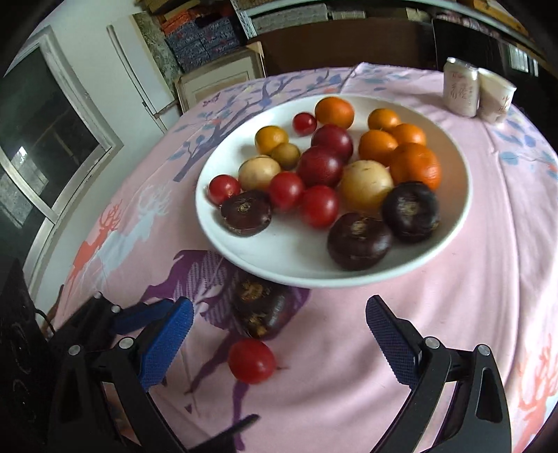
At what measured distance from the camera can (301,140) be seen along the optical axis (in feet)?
0.77

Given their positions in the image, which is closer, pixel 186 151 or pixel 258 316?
pixel 258 316

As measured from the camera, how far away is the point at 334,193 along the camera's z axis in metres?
0.15

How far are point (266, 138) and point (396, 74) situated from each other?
38.7cm

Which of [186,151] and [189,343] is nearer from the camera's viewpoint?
[189,343]

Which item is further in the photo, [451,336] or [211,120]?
[211,120]

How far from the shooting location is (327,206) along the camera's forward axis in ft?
0.47

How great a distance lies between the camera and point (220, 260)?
18.5cm

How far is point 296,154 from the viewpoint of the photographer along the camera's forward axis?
198 mm

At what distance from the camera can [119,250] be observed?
24.8cm

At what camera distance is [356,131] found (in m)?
0.22

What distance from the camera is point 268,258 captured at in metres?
0.15

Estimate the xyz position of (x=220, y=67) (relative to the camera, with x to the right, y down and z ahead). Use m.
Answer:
(-0.342, -0.973, 0.904)

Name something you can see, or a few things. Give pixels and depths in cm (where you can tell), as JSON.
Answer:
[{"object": "dark purple fruit", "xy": [259, 308], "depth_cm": 12.9}, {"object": "window", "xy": [45, 153]}, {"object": "white plate", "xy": [453, 223], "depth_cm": 10.5}, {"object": "red tomato", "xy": [251, 360], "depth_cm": 11.2}, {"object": "drink can", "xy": [460, 91]}, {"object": "paper cup", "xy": [495, 95]}]

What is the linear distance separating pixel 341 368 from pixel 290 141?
23.6 centimetres

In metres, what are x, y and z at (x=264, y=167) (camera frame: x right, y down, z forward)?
(-0.014, -0.061, 0.180)

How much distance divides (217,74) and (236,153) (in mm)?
1146

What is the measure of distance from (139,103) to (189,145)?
3.734 ft
